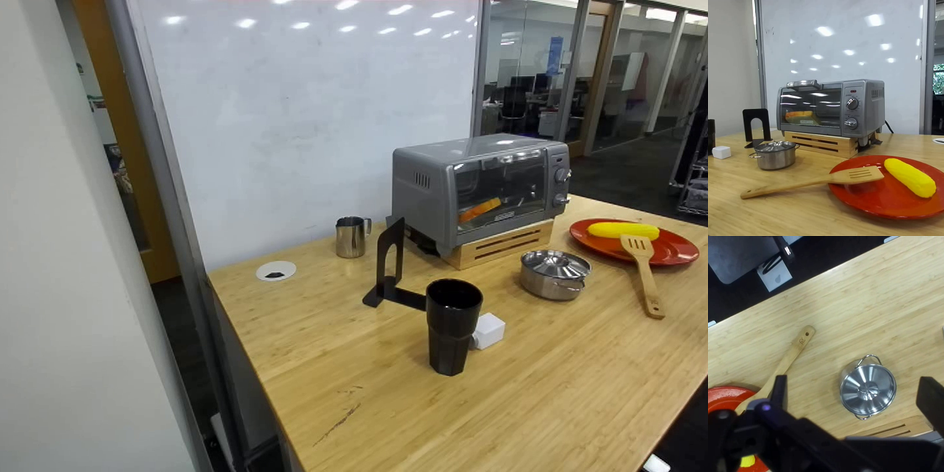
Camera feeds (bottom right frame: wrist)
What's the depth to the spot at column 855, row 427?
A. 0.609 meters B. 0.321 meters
A
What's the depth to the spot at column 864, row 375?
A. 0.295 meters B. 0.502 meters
B
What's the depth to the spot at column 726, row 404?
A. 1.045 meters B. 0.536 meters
B
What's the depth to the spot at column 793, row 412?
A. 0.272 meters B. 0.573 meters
B
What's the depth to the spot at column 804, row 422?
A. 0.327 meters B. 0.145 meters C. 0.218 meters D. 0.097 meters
D
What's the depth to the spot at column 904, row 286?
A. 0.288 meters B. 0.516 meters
B
